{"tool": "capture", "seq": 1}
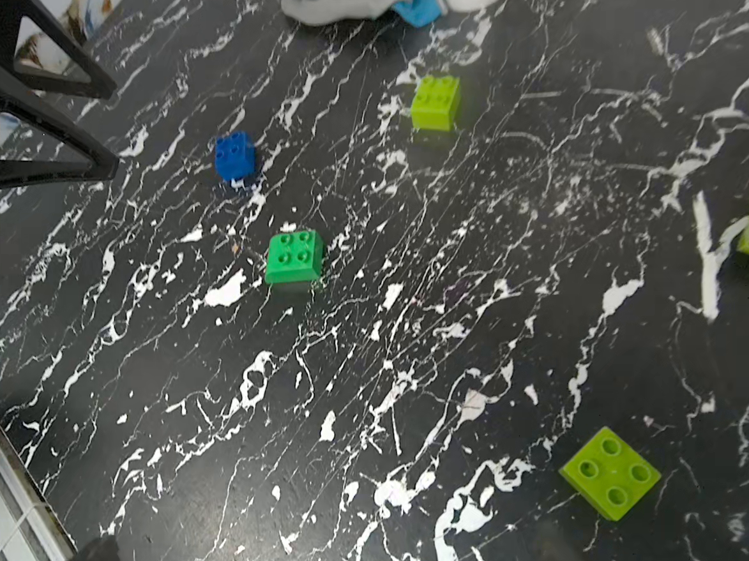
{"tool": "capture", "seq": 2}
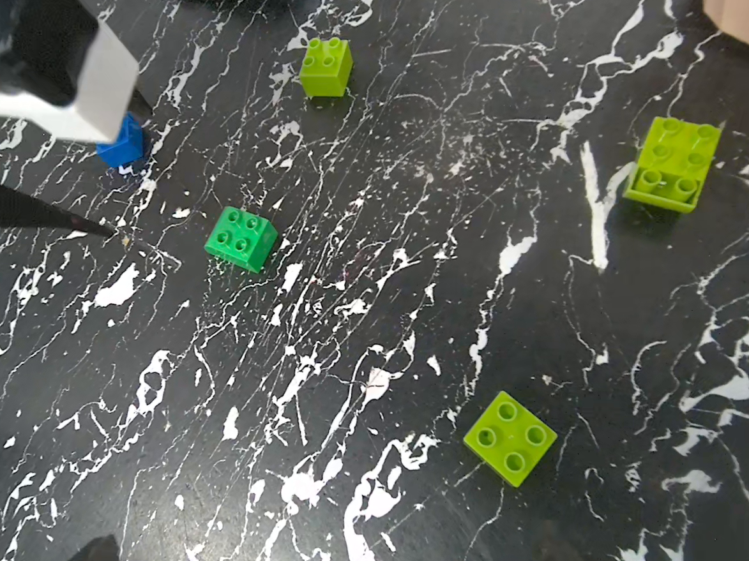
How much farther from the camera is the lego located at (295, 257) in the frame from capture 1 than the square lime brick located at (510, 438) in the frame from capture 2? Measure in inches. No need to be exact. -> 5 in
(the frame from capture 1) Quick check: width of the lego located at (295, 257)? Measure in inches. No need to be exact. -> About 2 in
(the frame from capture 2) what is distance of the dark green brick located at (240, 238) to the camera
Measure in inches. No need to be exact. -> About 12 in
